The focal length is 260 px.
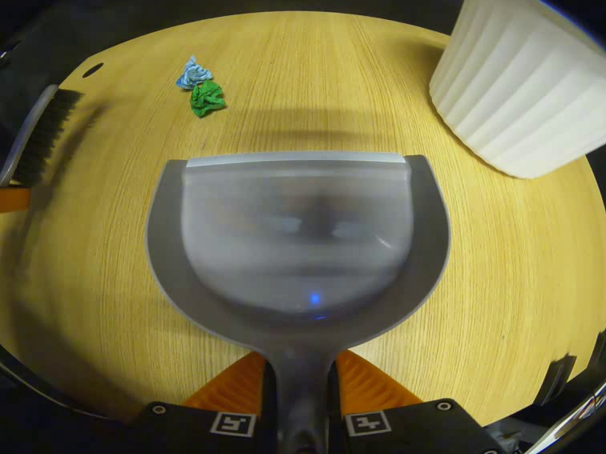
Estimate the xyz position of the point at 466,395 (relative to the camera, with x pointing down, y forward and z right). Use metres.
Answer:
(0.159, 0.135, 0.141)

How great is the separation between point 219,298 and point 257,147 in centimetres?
14.0

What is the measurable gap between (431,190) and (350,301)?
10.1 cm

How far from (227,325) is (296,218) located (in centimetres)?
9.2

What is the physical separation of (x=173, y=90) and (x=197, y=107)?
77 mm

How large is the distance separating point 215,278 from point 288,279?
50mm

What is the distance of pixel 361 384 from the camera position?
91mm

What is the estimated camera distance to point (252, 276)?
0.164 metres

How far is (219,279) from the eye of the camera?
162 millimetres

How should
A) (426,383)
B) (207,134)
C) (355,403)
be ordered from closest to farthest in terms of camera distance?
(355,403) < (426,383) < (207,134)

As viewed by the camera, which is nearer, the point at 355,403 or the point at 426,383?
the point at 355,403

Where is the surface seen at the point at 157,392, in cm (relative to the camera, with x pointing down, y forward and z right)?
(15.2, 14.0, -11.8)

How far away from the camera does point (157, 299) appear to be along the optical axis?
0.541 feet

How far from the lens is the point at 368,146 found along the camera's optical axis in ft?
0.669

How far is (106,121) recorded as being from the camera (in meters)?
0.230

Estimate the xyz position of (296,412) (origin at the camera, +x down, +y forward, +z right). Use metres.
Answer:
(0.096, 0.087, -0.002)

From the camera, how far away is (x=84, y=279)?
16.8cm

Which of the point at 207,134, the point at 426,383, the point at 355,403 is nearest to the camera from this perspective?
the point at 355,403

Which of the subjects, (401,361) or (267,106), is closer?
(401,361)

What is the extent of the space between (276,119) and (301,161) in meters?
0.077

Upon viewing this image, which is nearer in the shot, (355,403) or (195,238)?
(355,403)

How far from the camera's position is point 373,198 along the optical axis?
17.6 cm

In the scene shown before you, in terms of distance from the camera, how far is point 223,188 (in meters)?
0.178
